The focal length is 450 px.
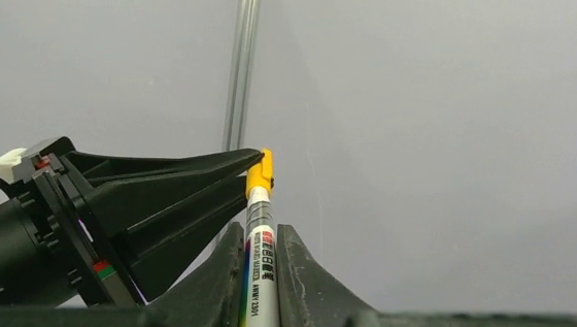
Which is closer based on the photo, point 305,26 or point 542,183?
point 542,183

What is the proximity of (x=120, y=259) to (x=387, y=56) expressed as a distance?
0.659m

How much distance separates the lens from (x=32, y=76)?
22.77 inches

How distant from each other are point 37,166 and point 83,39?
0.480m

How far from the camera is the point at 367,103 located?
2.541 ft

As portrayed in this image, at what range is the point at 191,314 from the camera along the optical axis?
0.075 meters

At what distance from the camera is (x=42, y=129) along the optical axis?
58.9 cm

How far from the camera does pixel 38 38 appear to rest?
1.931 ft

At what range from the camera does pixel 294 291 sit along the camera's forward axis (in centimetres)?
8.9

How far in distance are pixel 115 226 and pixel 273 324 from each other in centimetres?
10.7

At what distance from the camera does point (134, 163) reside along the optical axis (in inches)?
8.91

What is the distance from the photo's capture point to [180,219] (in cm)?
19.9

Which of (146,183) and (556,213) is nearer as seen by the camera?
(146,183)

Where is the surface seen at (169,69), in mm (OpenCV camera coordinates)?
(-206, -162, 766)

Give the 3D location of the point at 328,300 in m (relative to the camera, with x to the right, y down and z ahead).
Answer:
(0.007, 0.026, 0.084)

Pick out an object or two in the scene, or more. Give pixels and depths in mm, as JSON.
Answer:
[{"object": "cap", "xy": [263, 172], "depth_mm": 201}]

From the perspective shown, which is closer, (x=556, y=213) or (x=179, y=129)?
(x=556, y=213)
